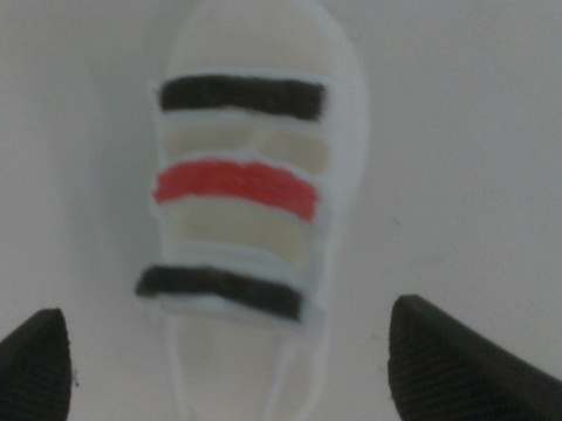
How far is the shoe at (239, 211) from my fingertips?
A) 1.2 in
B) 0.6 in
C) 2.3 in
D) 4.6 in
Answer: A
